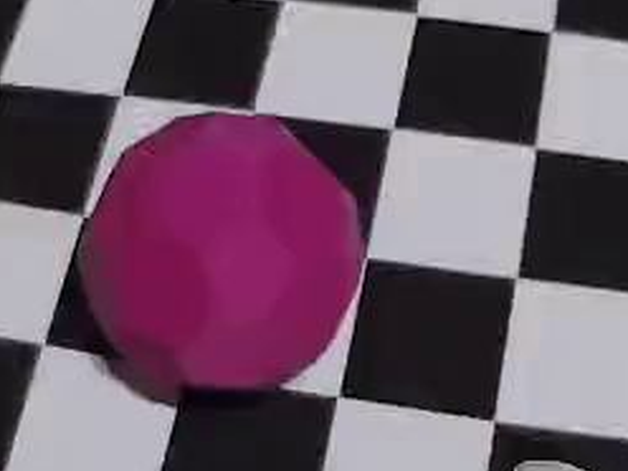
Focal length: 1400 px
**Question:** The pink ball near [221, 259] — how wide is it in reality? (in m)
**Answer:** About 0.034 metres.

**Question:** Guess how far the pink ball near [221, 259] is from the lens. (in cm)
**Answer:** About 15.2 centimetres.

